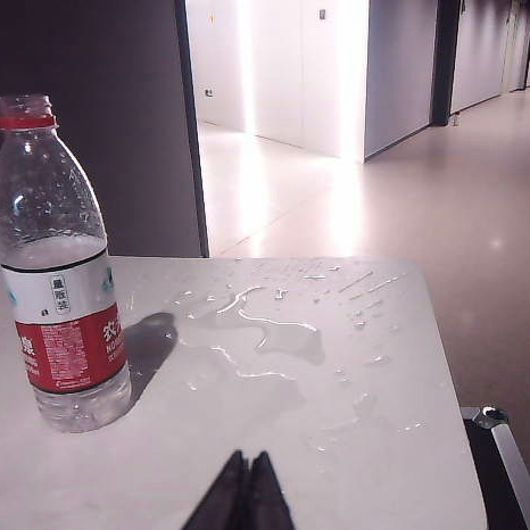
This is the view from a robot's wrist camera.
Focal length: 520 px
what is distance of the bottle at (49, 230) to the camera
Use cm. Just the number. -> 32.1
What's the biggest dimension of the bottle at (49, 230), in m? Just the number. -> 0.229
